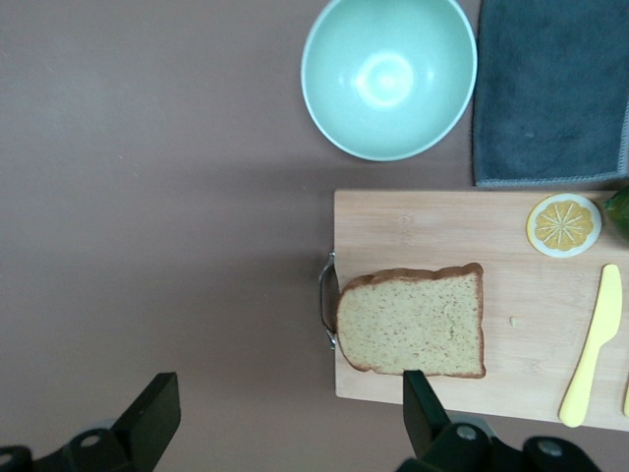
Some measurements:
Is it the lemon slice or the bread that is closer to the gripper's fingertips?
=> The bread
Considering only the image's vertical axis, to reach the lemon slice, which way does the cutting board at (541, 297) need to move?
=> Up
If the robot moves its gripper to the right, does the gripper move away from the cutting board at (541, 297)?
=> No
